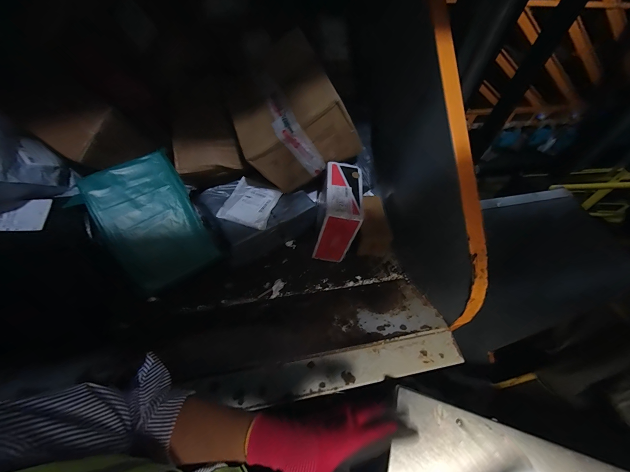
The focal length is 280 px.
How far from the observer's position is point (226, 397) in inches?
18.42

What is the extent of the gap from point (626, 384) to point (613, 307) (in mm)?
307

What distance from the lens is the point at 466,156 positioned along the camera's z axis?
516mm

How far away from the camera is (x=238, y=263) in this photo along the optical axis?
71.2cm

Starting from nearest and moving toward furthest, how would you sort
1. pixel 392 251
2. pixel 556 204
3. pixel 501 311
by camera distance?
1. pixel 392 251
2. pixel 556 204
3. pixel 501 311

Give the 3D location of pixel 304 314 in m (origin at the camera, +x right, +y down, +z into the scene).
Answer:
(-0.024, 0.179, 0.638)

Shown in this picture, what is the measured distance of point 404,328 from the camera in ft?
1.930

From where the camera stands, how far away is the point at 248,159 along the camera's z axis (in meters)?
0.625

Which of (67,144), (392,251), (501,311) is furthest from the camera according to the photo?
(501,311)

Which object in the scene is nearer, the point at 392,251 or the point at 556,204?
the point at 392,251

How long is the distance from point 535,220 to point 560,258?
196 mm

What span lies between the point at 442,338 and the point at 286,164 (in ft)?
1.686

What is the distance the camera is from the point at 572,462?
43.9 cm

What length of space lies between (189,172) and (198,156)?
0.168 feet

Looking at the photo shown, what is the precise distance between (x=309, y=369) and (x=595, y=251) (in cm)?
136.2

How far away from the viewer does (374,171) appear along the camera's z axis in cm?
86.4

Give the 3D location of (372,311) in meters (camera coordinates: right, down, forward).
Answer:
(0.132, 0.172, 0.635)

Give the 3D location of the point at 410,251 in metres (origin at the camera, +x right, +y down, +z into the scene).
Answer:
(0.269, 0.043, 0.783)

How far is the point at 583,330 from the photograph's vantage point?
1.254 m

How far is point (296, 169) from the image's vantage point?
68.2 centimetres

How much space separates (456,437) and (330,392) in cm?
20.9

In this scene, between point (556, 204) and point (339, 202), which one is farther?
point (556, 204)

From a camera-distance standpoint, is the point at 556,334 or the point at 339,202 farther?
the point at 556,334
